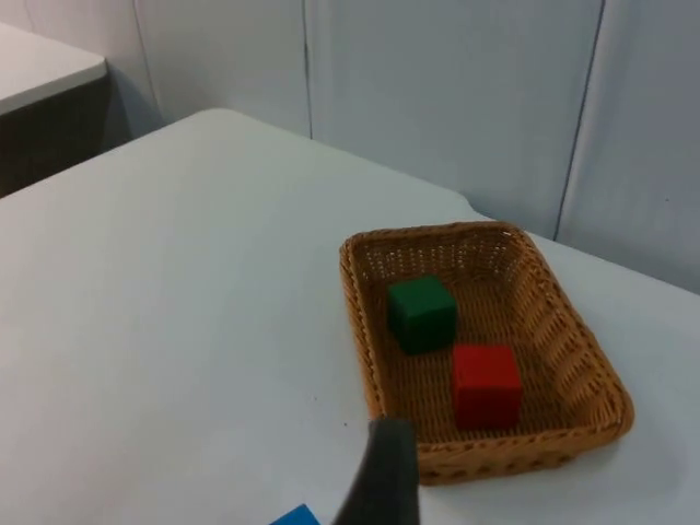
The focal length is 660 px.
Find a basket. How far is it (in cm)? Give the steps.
Location: (576, 409)
Edges: (361, 370), (583, 324)
Size in the image = √((583 − 361)² + (370 − 324)²) = 227 px
Actual size ≈ 19.5 cm
Depth = focal length × actual size / size in the image = 660 × 19.5 / 227 = 56.7 cm
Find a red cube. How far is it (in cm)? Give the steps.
Location: (487, 388)
Edges: (487, 346), (487, 428)
Size in the image = 428 − 346 = 82 px
Actual size ≈ 6.6 cm
Depth = focal length × actual size / size in the image = 660 × 6.6 / 82 = 53.1 cm
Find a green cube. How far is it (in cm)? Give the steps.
Location: (421, 314)
Edges: (413, 279), (430, 350)
Size in the image = √((430 − 413)² + (350 − 279)²) = 73 px
Actual size ≈ 6.8 cm
Depth = focal length × actual size / size in the image = 660 × 6.8 / 73 = 61.5 cm
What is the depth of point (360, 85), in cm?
89.0
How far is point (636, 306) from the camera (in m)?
0.683
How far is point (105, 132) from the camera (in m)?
1.397
